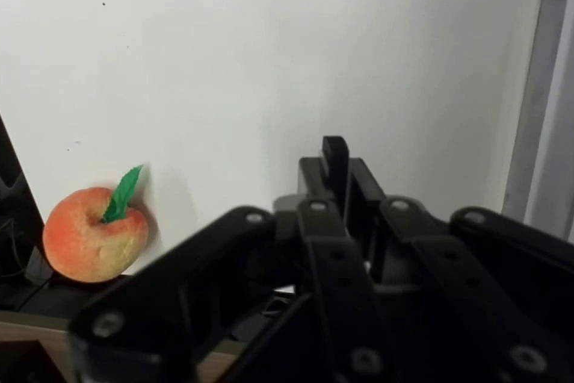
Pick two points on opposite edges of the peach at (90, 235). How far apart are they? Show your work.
Physical size ≈ 6.9 cm
Endpoints: (53, 208), (130, 264)
Size in the image = √((130 - 53)² + (264 - 208)²) = 95 px
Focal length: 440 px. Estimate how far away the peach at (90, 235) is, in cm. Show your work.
Distance from the camera = focal length × physical size / size in the image = 440 × 6.9 / 95 = 32.0 cm
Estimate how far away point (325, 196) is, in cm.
13.4
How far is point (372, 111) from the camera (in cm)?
27.2
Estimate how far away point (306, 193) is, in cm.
14.4
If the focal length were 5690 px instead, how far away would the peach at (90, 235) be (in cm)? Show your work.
Distance from the camera = focal length × physical size / size in the image = 5690 × 6.9 / 95 = 413.3 cm
